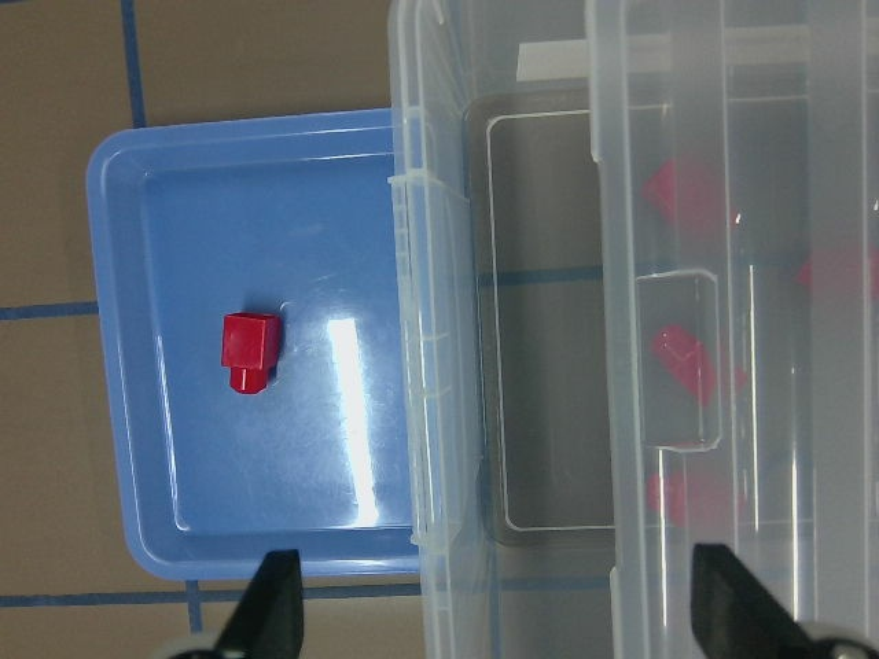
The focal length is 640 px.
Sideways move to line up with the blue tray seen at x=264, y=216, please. 0.147 metres to the left
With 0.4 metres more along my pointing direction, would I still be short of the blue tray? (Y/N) N
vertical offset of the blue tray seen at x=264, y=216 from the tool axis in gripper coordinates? 0.110 metres up
